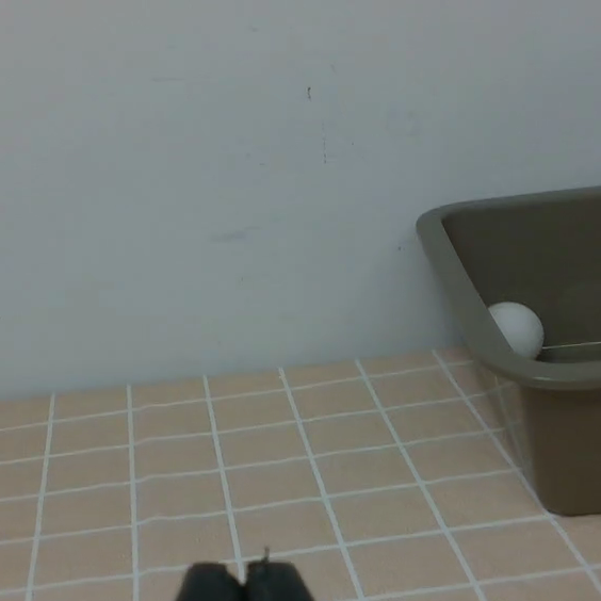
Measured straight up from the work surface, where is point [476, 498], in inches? 0.0
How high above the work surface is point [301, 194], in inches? 4.1
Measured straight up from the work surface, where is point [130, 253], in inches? 3.1
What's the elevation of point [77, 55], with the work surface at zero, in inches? 7.5
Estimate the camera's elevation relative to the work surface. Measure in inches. 10.2
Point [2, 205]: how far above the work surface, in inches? 4.5
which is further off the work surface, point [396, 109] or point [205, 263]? point [396, 109]
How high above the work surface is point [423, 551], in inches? 0.0
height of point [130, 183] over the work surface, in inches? 4.7
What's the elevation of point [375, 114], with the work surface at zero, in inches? 5.6
